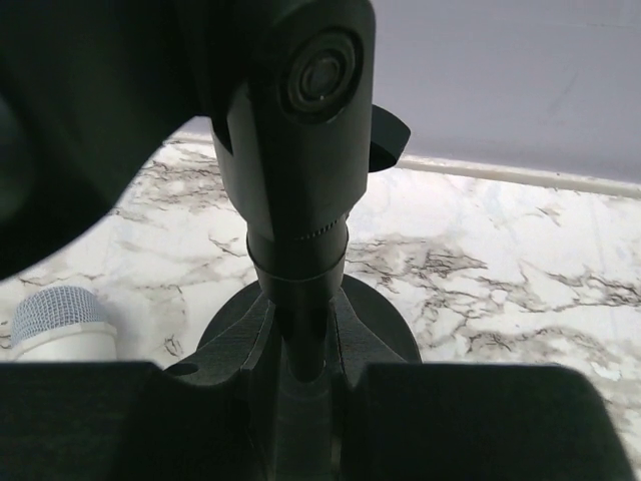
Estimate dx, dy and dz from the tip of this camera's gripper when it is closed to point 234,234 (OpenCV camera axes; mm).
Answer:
(-54, -26, 120)

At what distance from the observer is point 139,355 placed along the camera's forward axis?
0.762 feet

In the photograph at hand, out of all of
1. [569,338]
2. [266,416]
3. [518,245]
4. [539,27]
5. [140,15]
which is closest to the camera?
[140,15]

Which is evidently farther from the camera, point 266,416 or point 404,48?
point 404,48

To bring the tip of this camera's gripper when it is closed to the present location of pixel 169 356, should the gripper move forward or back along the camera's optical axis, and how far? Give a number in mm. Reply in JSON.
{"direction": "forward", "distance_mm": 83}

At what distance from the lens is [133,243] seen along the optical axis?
0.878 feet

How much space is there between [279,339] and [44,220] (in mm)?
78

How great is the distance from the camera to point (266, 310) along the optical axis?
0.116m

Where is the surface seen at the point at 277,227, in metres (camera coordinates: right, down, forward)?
(-0.008, -0.003, 0.070)

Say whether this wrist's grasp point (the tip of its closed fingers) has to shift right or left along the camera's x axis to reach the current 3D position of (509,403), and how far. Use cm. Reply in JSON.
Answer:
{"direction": "right", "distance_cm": 2.2}

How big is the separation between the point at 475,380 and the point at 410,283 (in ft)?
0.734

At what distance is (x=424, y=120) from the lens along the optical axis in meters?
0.278

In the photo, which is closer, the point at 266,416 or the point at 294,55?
the point at 294,55

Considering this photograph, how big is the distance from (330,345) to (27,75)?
0.073 m

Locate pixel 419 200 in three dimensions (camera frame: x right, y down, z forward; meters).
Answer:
(0.068, -0.032, 0.281)

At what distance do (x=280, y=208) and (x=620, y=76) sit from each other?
261 millimetres

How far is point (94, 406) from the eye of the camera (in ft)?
0.103

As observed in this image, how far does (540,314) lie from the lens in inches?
9.52

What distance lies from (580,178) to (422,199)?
0.123 m

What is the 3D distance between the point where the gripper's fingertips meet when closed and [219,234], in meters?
0.139

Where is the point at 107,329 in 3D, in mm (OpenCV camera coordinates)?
(-119, 46, 215)

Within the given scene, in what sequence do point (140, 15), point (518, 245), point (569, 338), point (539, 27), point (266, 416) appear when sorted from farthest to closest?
point (518, 245) > point (569, 338) > point (539, 27) > point (266, 416) > point (140, 15)

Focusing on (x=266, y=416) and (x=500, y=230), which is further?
(x=500, y=230)

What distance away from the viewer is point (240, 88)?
49mm

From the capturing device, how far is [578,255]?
260 millimetres

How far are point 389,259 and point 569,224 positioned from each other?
130 mm

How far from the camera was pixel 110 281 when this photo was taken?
255 millimetres
